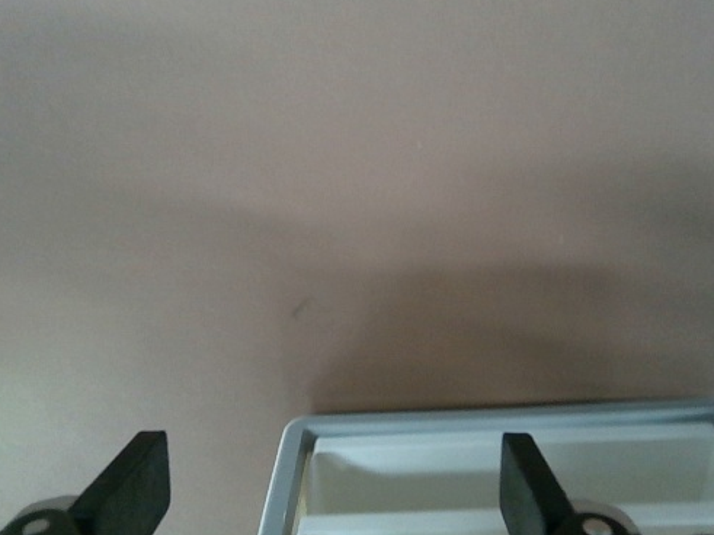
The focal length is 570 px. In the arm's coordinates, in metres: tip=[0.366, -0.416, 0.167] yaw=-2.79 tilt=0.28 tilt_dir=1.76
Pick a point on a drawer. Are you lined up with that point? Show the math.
Drawer: pixel (409, 483)
Going straight down, the gripper lands at: (364, 251)
Offset right in the picture ≈ 0.026 m
Offset up in the picture ≈ -0.150 m
Picture right, in the arm's axes = (cos(yaw), sin(yaw)) = (cos(-2.79), sin(-2.79)) = (-0.939, -0.344)
Picture up, in the arm's axes = (-sin(yaw), cos(yaw)) = (0.344, -0.939)
Move = offset right * picture right + offset up * picture up = 0.026 * (-0.939, -0.344) + (-0.150) * (0.344, -0.939) = (-0.076, 0.132) m
Target = tip + move = (0.366, -0.416) + (-0.076, 0.132) = (0.290, -0.284) m
Distance to move = sqrt((-0.076)^2 + 0.132^2) = 0.152 m
Lined up (within 0.02 m)? 0.152 >= 0.02, so no
